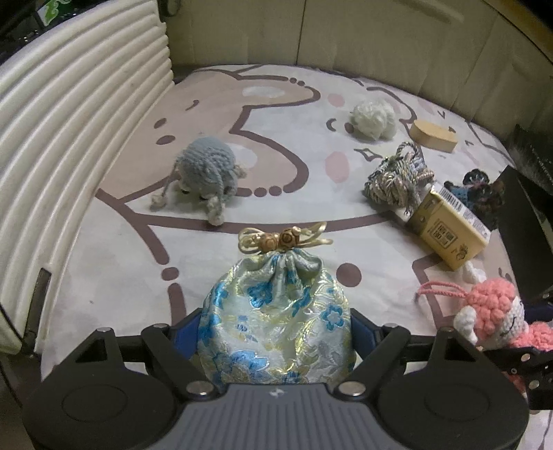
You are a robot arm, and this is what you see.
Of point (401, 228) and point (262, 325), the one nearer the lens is point (262, 325).
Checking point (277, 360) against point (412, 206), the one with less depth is point (277, 360).
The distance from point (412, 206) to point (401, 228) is 2.6 cm.
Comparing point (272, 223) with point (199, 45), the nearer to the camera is point (272, 223).
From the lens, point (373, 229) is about 22.6 cm away.
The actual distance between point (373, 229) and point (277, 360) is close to 16.4 cm.
